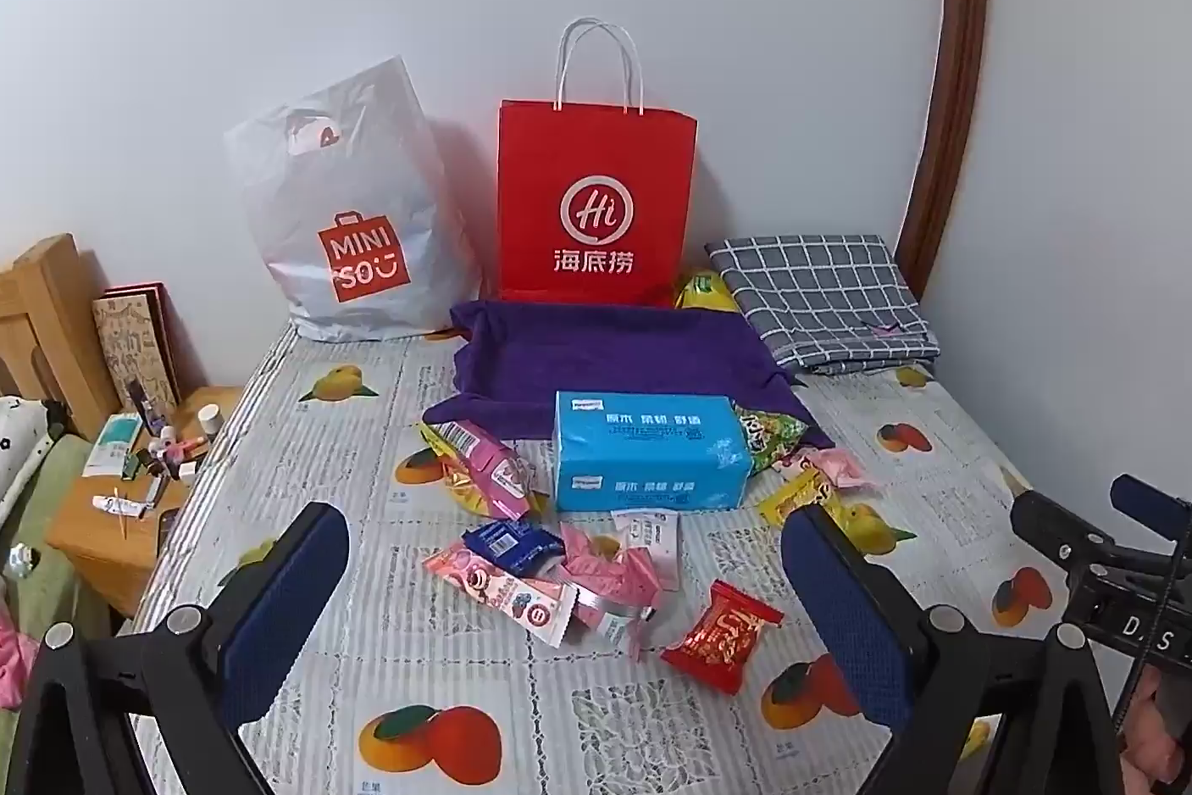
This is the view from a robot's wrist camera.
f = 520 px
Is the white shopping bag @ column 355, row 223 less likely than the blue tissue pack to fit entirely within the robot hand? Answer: yes
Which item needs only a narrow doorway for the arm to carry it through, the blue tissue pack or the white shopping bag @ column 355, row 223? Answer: the blue tissue pack
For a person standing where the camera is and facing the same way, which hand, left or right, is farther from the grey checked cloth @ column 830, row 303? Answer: left
